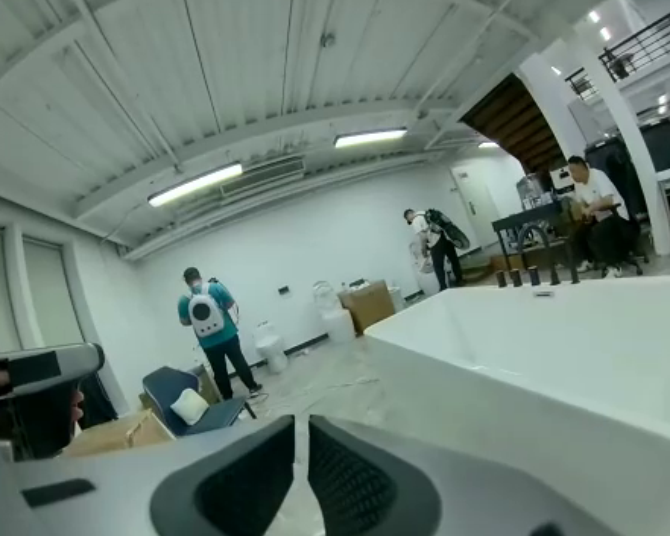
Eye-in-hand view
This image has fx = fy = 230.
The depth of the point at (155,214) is 2.97 m.
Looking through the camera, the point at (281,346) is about 3.18 m away.
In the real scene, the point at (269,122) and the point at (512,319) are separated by 2.94 m, point to point.
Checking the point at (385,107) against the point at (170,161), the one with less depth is the point at (170,161).
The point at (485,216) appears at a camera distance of 5.17 m.
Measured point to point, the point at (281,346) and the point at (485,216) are 5.40 m apart.
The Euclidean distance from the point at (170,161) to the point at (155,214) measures 1.37 m.
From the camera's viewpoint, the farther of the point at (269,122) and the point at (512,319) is the point at (269,122).
